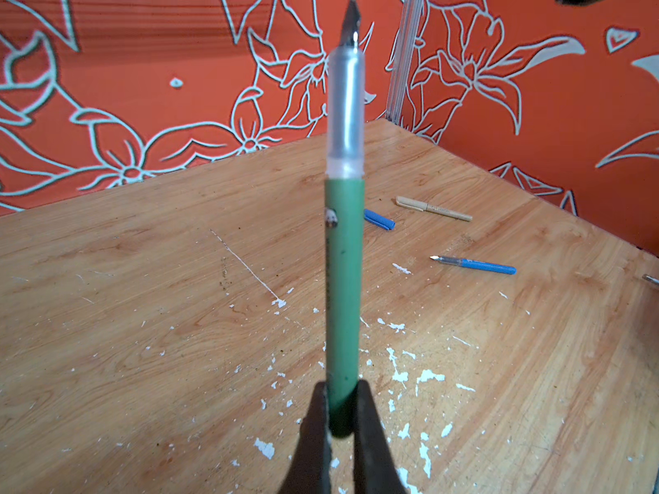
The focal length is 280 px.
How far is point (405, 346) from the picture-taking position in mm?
317

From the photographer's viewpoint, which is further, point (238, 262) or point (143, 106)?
point (143, 106)

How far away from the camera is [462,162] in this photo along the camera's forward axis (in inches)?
25.07

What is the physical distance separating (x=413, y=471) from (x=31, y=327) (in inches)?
16.22

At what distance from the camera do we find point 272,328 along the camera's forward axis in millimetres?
327

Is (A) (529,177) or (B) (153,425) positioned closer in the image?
(B) (153,425)

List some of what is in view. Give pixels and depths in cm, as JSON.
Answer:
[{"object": "green pen", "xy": [342, 278], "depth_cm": 8.5}, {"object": "worktop", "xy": [111, 342], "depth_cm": 30.9}]

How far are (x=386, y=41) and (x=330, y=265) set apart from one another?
82.2 cm

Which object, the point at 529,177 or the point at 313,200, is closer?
the point at 313,200

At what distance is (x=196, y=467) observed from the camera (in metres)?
0.24

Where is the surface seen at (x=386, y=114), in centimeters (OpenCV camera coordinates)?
(18.1, -39.0, 85.3)

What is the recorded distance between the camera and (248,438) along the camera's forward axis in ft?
0.83

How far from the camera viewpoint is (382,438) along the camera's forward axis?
70 millimetres

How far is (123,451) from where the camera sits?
0.807 ft

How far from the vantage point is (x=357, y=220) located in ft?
0.28

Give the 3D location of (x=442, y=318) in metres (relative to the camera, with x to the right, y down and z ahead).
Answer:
(0.142, 0.082, 0.344)

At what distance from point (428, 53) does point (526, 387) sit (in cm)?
74.4

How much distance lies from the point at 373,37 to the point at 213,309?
2.312ft
